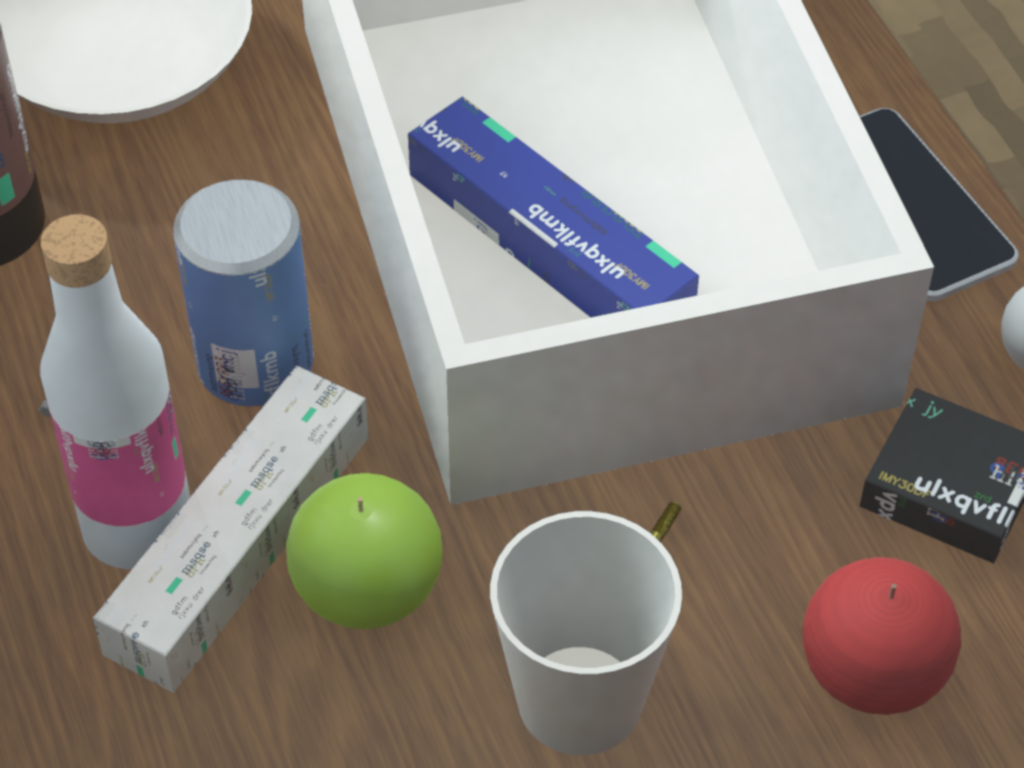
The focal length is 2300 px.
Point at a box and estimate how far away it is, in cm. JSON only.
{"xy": [542, 215], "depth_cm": 131.4}
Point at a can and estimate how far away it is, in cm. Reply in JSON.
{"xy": [244, 289], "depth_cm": 119.6}
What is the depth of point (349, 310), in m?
1.324
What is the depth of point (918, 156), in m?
1.388
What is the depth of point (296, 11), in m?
1.475
